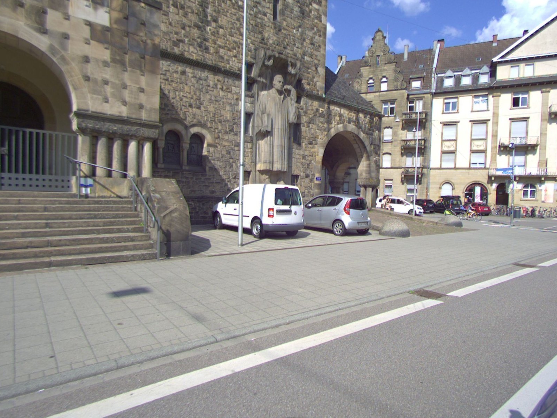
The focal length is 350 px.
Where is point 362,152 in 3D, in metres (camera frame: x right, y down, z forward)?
(5.55, -3.56, 22.48)

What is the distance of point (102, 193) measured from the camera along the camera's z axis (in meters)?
9.70

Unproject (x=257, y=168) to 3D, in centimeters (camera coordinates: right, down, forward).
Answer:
(-101, -190, 1700)

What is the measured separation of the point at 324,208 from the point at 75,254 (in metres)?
9.01

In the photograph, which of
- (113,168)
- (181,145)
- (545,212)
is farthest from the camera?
(545,212)

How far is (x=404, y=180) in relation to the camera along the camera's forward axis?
46982mm

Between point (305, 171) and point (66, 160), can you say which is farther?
point (305, 171)

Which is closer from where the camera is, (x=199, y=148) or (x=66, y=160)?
(x=66, y=160)

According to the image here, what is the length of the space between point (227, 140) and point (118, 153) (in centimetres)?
652

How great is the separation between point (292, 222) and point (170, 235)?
4.70m

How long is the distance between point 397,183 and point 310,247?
41037 mm

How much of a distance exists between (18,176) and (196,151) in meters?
7.16

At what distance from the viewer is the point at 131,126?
10.0 m

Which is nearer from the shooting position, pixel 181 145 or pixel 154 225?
pixel 154 225

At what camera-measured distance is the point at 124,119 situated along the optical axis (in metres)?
9.86

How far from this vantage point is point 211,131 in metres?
15.4

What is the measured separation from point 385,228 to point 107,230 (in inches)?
404

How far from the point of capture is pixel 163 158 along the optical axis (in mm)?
14640

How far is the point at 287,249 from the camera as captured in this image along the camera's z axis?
976 cm

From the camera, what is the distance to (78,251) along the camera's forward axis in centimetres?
741

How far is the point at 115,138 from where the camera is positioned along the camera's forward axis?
32.7ft

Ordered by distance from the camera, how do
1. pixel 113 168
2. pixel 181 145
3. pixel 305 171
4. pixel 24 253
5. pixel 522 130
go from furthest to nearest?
pixel 522 130 > pixel 305 171 > pixel 181 145 > pixel 113 168 > pixel 24 253

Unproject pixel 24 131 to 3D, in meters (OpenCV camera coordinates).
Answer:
(-7.90, -2.32, 11.14)
